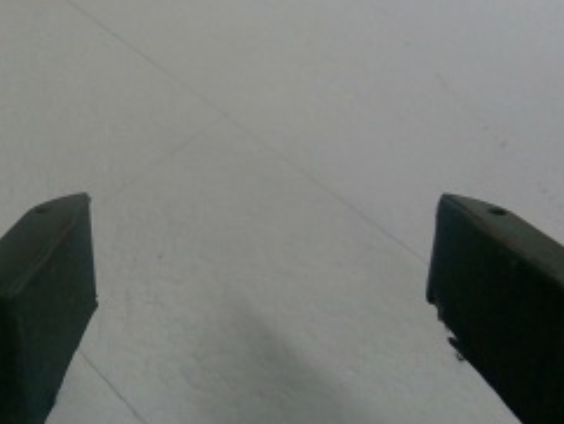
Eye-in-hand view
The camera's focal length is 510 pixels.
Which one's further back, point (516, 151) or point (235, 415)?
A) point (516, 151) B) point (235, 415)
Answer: A) point (516, 151)
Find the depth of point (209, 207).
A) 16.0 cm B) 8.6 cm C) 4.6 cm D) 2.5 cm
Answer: A) 16.0 cm
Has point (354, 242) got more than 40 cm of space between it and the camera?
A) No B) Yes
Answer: A) No
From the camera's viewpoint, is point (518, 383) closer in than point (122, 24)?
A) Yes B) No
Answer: A) Yes
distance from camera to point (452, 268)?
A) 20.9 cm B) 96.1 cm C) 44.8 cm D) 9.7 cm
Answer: D) 9.7 cm
